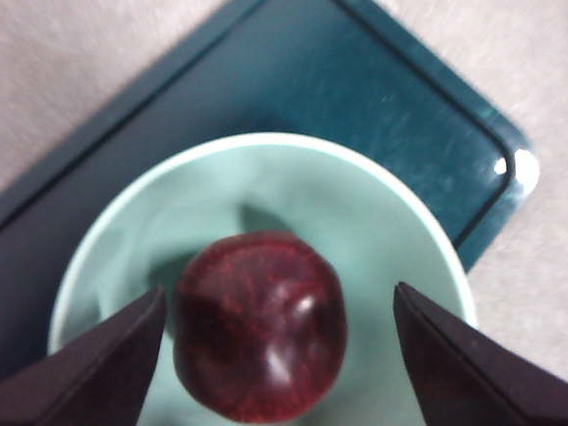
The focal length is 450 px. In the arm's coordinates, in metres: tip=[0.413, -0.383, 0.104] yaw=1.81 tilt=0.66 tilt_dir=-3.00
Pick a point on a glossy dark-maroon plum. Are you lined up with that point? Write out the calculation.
Glossy dark-maroon plum: pixel (259, 323)
Spot straight below the gripper: (282, 299)
Gap right in the image: about -0.007 m
Gap up in the image: about -0.007 m
Image right, in the arm's axes = (cos(yaw), sin(yaw)) = (cos(1.81), sin(1.81)) = (-0.237, 0.972)
Image up, in the arm's axes = (-sin(yaw), cos(yaw)) = (-0.972, -0.237)
Move = gap right * image right + gap up * image up = -0.007 * (-0.237, 0.972) + (-0.007) * (-0.972, -0.237) = (0.008, -0.005) m
Target = tip + move = (0.413, -0.383) + (0.008, -0.005) = (0.421, -0.388) m
Distance to move = sqrt(0.008^2 + (-0.005)^2) = 0.009 m
Lined up (within 0.02 m)? 0.009 < 0.02, so yes
